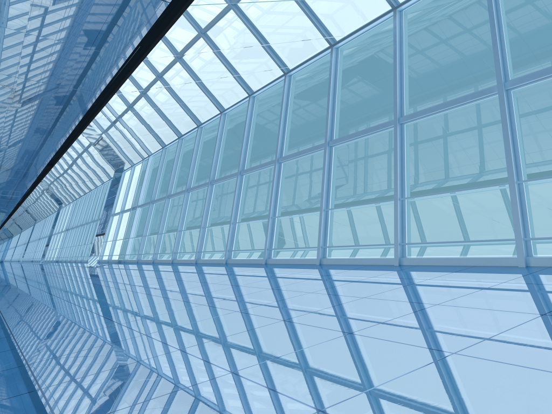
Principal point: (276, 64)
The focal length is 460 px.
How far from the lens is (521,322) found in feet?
10.4

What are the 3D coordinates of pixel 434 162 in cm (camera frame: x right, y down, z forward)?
(1825, 1124, 5248)

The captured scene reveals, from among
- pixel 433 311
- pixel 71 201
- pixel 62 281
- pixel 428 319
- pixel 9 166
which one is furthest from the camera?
pixel 71 201

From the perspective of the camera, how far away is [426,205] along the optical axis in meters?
50.0

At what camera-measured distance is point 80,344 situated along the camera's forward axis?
174 inches

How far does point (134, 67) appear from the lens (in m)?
7.72

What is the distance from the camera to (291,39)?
8817 millimetres

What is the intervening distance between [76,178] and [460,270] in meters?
19.7

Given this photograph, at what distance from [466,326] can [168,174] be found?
115 feet

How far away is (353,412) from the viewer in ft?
7.01

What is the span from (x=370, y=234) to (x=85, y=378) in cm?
4528

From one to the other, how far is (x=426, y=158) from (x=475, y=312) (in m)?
51.9

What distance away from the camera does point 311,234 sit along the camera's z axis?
39.8 meters

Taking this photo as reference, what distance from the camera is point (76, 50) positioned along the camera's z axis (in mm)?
6962

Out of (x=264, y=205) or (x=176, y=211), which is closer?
(x=176, y=211)

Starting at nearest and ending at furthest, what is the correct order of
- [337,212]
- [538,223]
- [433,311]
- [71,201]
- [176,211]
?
1. [433,311]
2. [176,211]
3. [71,201]
4. [337,212]
5. [538,223]

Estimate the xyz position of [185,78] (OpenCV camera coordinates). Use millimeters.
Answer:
(-1837, 278, 9285)

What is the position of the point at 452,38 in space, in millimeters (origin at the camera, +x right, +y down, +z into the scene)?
(22579, -3366, 58551)

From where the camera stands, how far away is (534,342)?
274cm

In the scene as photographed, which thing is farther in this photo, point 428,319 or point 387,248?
point 387,248

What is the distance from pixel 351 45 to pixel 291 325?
50.9m

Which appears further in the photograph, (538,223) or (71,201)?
(538,223)

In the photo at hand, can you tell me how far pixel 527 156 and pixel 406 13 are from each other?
22.6 m
